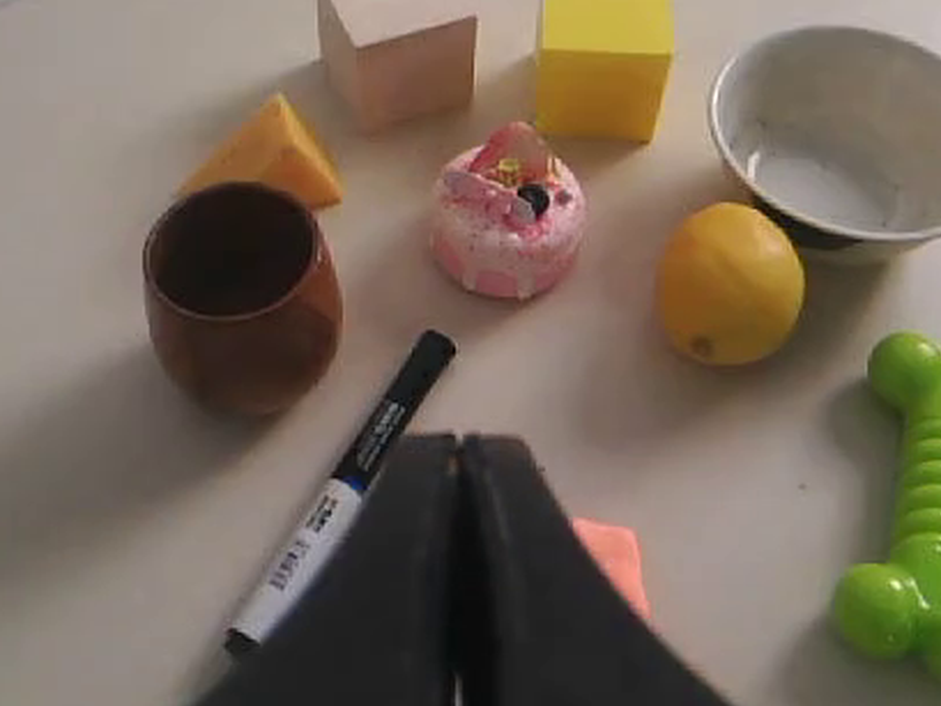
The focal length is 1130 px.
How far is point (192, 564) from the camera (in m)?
0.424
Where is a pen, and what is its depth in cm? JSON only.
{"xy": [270, 592], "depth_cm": 40.6}
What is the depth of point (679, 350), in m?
0.486
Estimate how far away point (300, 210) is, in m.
0.428
